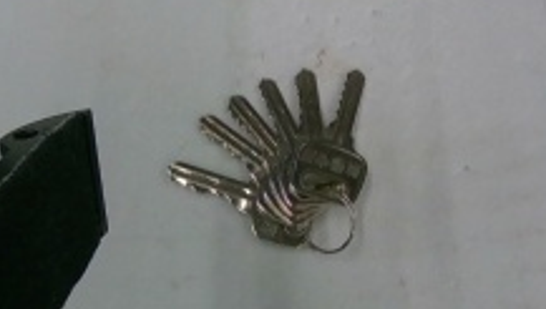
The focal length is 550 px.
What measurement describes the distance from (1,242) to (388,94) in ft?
0.484

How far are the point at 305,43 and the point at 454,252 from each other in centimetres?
8.9

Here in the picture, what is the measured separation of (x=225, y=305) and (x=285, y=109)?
0.067 meters

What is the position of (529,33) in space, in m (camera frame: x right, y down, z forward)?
(0.097, -0.045, 0.198)

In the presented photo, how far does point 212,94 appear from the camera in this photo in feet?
0.641

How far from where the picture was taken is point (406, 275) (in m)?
0.178

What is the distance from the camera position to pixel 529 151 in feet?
0.614

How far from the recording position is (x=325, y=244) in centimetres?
18.1

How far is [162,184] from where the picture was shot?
18.8 centimetres

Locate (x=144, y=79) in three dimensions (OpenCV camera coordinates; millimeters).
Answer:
(-46, -27, 198)

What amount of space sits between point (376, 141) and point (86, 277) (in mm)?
105

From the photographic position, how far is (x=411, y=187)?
0.185m

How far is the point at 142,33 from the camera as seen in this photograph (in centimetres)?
20.3

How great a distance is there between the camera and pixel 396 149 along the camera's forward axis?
188mm

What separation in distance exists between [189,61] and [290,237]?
73 millimetres

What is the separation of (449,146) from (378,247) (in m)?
0.043

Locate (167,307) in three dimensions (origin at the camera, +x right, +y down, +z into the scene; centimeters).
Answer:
(-3.3, 4.8, 17.8)

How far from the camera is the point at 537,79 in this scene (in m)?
0.194
